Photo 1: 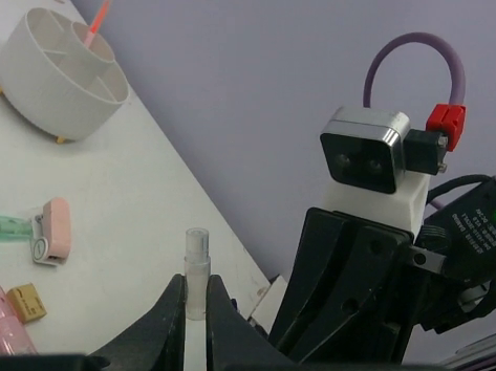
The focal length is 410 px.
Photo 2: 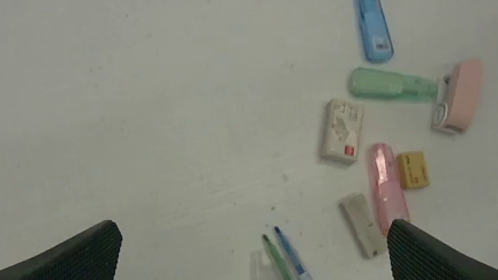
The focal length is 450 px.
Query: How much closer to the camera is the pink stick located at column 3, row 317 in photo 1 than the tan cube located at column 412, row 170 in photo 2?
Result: 6.7 centimetres
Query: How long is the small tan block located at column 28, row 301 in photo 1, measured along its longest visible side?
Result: 3.5 centimetres
